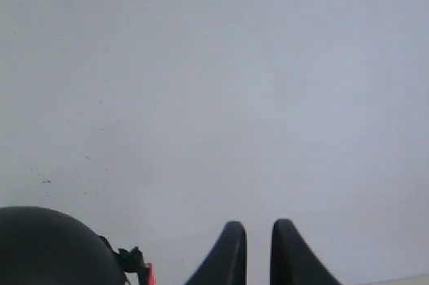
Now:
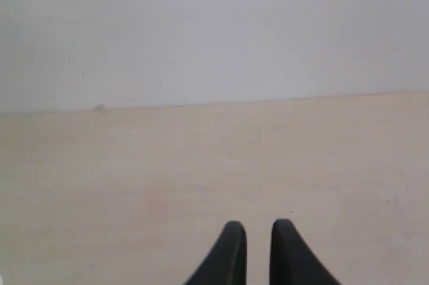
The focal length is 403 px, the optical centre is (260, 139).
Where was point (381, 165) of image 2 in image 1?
out of view
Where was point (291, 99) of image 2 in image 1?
[411, 281]
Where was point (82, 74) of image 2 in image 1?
hidden
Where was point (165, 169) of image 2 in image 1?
out of view
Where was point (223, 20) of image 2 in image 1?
[337, 222]
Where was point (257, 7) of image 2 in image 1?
[365, 209]
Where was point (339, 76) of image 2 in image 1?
out of view
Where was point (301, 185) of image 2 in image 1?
out of view
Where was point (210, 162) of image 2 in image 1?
out of view
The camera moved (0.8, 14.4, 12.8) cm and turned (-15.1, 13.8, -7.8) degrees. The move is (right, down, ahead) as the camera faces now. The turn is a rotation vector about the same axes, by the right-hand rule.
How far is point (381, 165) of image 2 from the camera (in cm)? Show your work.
In image 1: out of view, so can't triangulate
Depth: about 51.6 cm
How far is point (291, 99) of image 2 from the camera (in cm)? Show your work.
In image 1: (411, 281)
Lens distortion: small
Corrected for the turn = (411, 281) rotated by (15.1, -13.8, 7.8) degrees = (291, 176)
Parallax in y = 176 - 99 = 77 px
Pixels from centre = 176 - 139 = 37 px
Depth = (focal length * move down - pixels from centre * move ahead) / parallax = (403 * 14.4 - 37 * 12.8) / 77 = (5803.2 - 473.6) / 77 = 5329.6 / 77 = 69.2 cm
